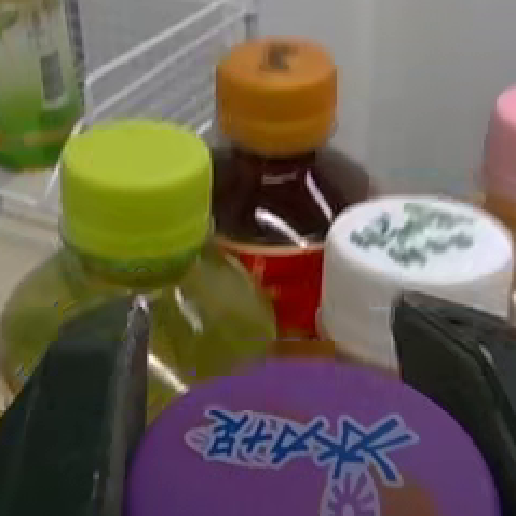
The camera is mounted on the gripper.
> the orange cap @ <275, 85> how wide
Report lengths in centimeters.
About 2.9 cm, judging by the image.
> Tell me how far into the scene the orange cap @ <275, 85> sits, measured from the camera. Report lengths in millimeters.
I'd estimate 202 mm.
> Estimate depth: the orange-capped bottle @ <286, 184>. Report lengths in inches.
About 8.4 in from the camera.
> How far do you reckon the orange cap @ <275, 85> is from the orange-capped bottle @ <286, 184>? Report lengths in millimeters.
About 26 mm.
